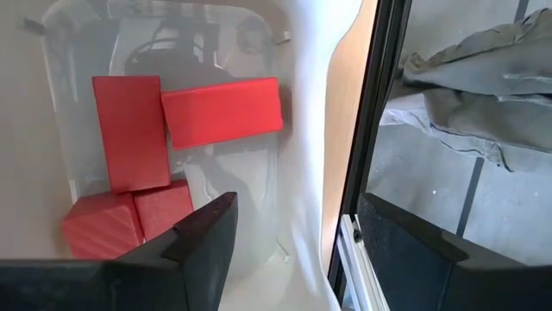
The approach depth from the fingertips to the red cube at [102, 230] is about 2.5 centimetres.
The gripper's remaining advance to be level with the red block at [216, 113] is 5.3 centimetres.
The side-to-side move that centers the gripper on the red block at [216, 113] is 4.4 centimetres left.
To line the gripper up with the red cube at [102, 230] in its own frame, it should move 10.1 centimetres left and 2.9 centimetres down.
